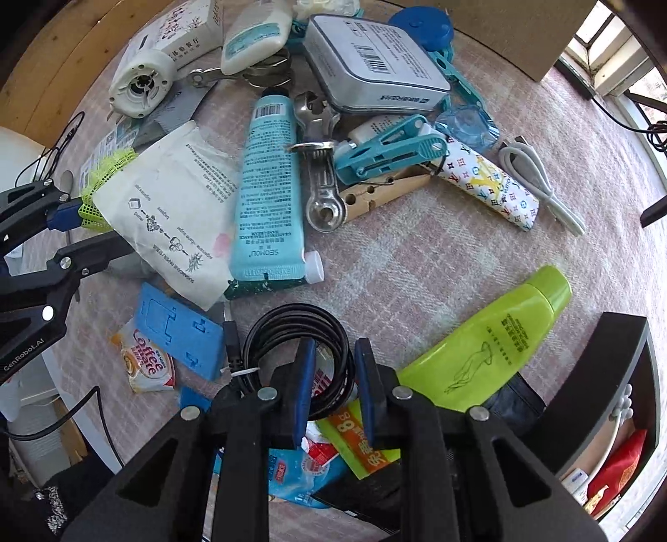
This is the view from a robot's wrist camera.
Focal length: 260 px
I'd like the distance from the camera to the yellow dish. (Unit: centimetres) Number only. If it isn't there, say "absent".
absent
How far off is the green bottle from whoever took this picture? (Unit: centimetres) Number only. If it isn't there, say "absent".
12.0
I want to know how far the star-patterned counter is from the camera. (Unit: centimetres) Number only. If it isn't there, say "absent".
absent
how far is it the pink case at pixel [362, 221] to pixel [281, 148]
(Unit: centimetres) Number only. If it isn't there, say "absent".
absent
